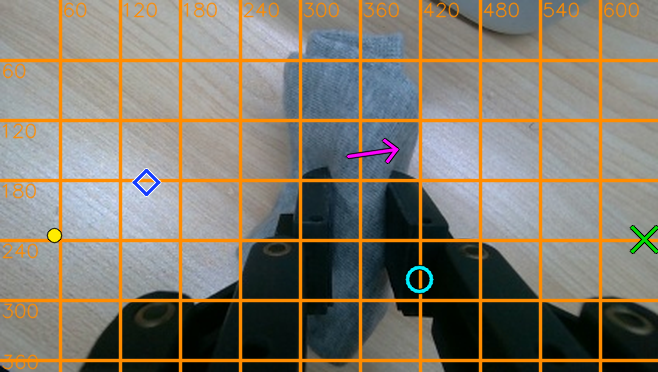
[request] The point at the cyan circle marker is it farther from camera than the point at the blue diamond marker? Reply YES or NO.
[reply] NO
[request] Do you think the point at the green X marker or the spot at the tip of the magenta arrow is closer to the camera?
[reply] the spot at the tip of the magenta arrow
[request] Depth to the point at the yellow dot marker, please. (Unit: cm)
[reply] 12.3 cm
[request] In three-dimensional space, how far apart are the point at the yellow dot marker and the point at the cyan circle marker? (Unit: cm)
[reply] 13.1 cm
